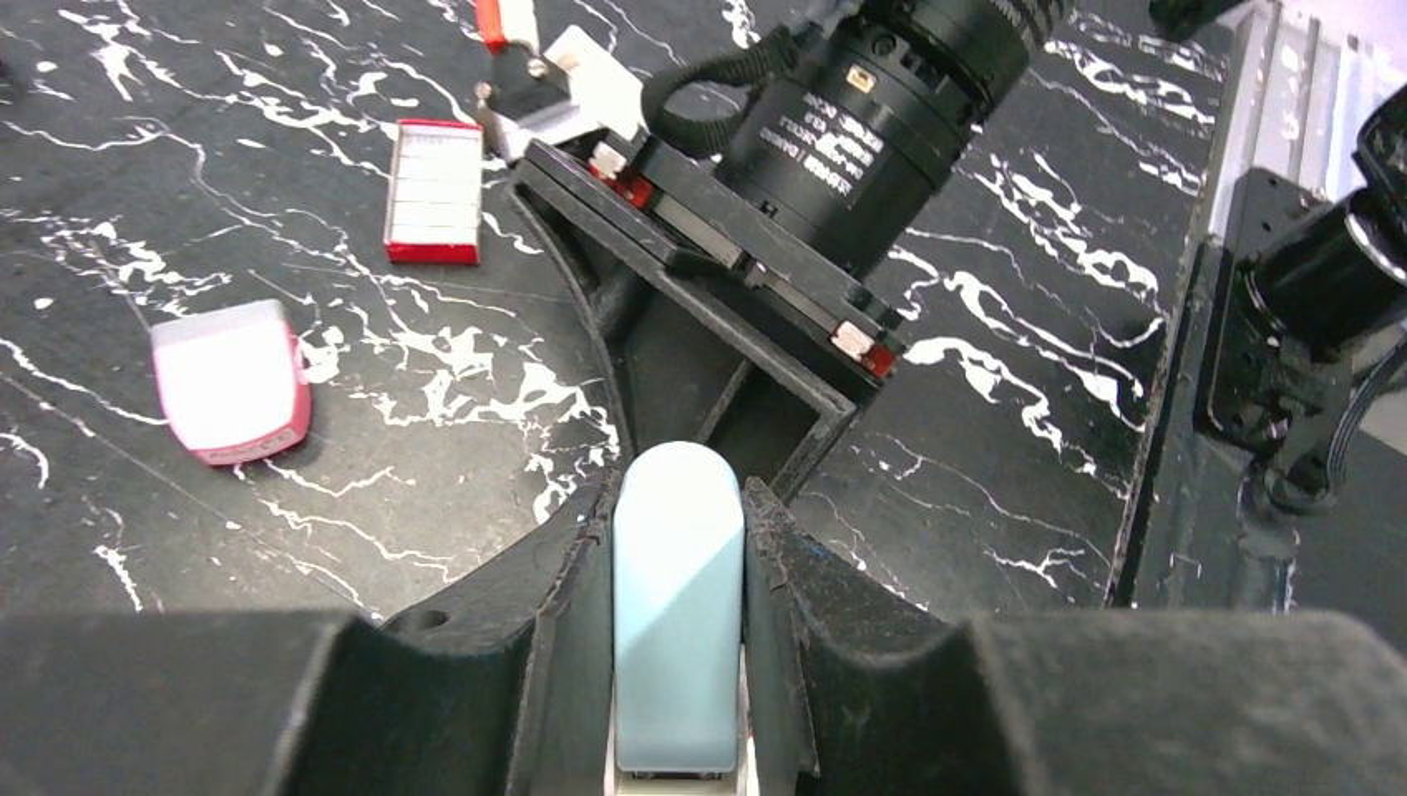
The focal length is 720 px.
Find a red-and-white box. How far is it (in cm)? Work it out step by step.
Pixel: (437, 158)
Opposite edges: (388, 189), (479, 195)
Size in pixels = √((479 - 388)² + (195 - 189)²) = 91 px
Real size ≈ 3.8 cm
Depth = focal length · real size / size in pixels = 720 · 3.8 / 91 = 30.1 cm
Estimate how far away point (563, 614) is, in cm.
8.0
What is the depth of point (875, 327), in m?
0.173
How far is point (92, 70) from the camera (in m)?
0.314
